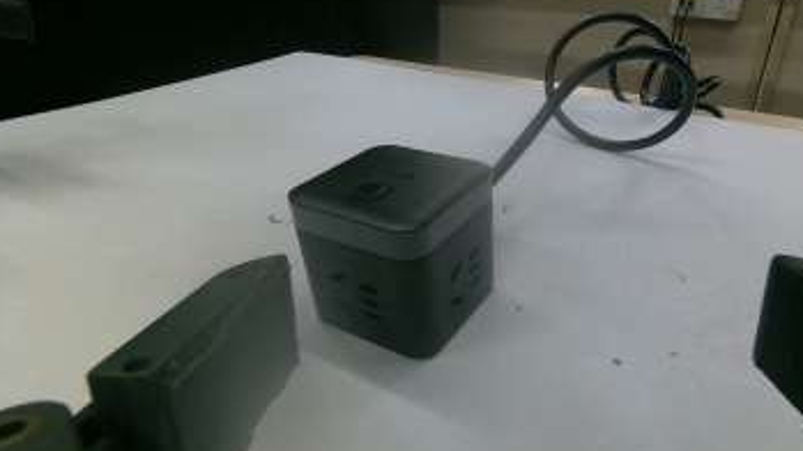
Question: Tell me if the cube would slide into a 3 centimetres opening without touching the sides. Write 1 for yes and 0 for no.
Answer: 0

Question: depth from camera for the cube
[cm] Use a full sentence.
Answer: The cube lies at roughly 16.2 centimetres from the camera.

